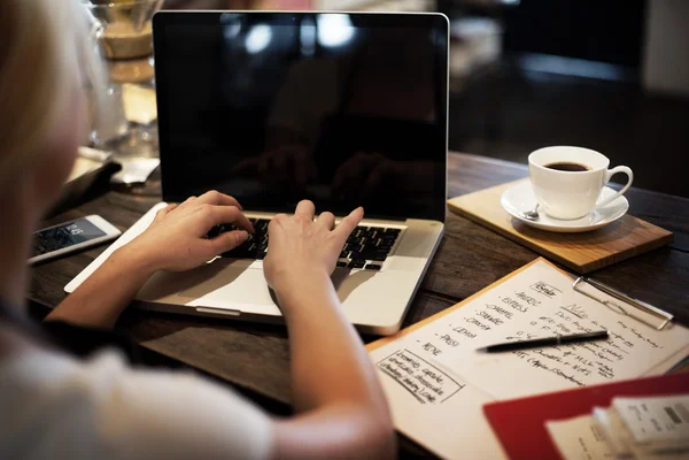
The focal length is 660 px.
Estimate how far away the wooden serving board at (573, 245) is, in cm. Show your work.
Edges: (448, 200), (671, 238)
Physical size across the line of sight ≈ 34.1 cm
Size in the image = sqrt((671 - 448)^2 + (238 - 200)^2) = 226 px
Depth = focal length * physical size / size in the image = 660 * 34.1 / 226 = 99.6 cm
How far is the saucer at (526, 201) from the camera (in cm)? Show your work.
Edges: (499, 201), (626, 212)
Physical size across the line of sight ≈ 20.3 cm
Size in the image = sqrt((626 - 499)^2 + (212 - 201)^2) = 127 px
Depth = focal length * physical size / size in the image = 660 * 20.3 / 127 = 105.5 cm
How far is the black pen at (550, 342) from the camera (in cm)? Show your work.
Edges: (476, 350), (608, 334)
Physical size across the line of sight ≈ 15.6 cm
Size in the image = sqrt((608 - 476)^2 + (350 - 334)^2) = 133 px
Depth = focal length * physical size / size in the image = 660 * 15.6 / 133 = 77.4 cm
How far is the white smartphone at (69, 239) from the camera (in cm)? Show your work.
Edges: (28, 259), (121, 231)
Physical size across the line of sight ≈ 16.2 cm
Size in the image = sqrt((121 - 28)^2 + (259 - 231)^2) = 97 px
Depth = focal length * physical size / size in the image = 660 * 16.2 / 97 = 110.2 cm
